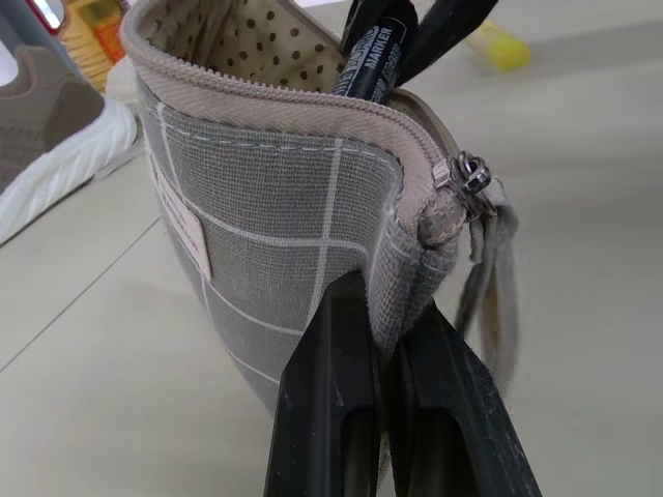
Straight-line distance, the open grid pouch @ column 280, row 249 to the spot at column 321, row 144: 29 mm.
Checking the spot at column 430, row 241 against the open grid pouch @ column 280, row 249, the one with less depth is the spot at column 430, row 241.
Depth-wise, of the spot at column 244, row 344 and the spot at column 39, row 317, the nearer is the spot at column 244, row 344.
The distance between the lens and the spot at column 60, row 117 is 350 mm.
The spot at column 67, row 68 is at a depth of 365 mm.
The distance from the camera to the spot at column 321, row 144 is 78 mm.
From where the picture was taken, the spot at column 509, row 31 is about 367 mm away.
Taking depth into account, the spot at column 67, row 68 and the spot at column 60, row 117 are 52 mm apart.
